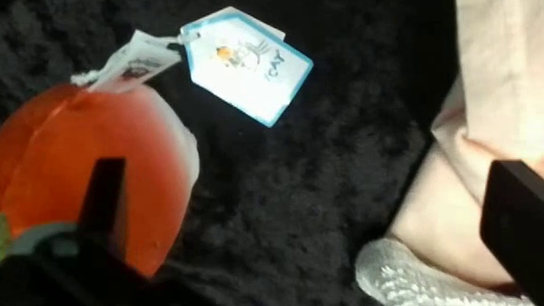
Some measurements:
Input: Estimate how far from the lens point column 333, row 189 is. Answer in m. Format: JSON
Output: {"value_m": 0.292}
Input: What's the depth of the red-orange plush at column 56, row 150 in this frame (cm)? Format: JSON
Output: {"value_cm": 20.4}
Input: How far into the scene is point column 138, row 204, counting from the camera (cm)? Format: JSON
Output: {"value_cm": 21.0}
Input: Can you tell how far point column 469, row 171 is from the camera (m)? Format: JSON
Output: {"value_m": 0.255}
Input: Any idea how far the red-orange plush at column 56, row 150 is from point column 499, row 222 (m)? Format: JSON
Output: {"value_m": 0.127}
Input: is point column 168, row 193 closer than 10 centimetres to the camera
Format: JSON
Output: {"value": false}
